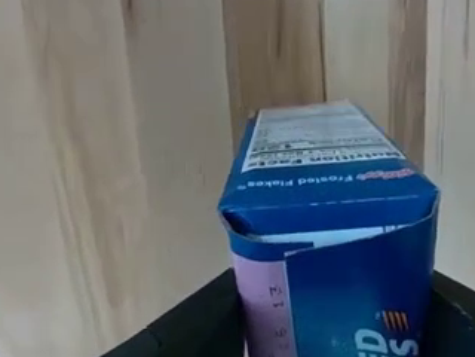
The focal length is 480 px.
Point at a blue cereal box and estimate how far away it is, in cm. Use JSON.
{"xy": [327, 201], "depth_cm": 7.9}
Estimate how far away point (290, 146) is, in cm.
11.6
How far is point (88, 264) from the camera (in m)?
0.241
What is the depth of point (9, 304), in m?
0.248
